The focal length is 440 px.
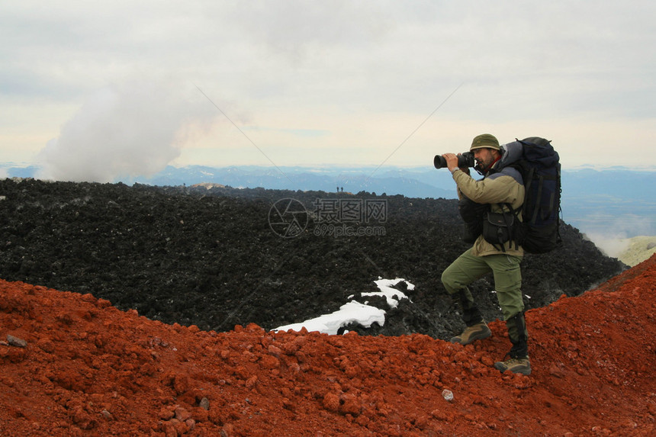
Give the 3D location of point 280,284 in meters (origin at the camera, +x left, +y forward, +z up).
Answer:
(0.90, 8.30, -1.25)

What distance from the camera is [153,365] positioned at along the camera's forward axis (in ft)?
10.5

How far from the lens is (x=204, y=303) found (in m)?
7.58

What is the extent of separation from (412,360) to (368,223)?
29.1 feet

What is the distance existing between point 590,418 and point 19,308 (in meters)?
5.03

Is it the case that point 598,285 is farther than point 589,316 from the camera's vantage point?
Yes

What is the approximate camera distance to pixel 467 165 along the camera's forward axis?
451 cm

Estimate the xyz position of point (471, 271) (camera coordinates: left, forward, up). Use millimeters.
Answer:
(-1548, 4754, -578)

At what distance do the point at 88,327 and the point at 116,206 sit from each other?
8.22m

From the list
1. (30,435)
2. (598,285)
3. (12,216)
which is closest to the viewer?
(30,435)

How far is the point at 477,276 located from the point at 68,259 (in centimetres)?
749

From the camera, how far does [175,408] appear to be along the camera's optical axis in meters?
2.79

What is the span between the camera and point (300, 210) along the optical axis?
1369cm

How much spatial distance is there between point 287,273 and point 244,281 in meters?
0.96

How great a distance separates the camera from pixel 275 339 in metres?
4.41

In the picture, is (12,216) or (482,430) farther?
(12,216)

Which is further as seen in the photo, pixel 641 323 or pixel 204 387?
pixel 641 323

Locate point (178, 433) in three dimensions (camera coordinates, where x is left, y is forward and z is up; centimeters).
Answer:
(89, 261, -128)

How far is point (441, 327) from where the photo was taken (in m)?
7.61

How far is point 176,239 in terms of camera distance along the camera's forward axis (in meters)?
9.94

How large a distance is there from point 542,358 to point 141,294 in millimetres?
6219

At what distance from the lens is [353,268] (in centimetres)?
924

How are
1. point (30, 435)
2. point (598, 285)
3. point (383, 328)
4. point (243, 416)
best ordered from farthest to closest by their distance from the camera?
point (598, 285) → point (383, 328) → point (243, 416) → point (30, 435)
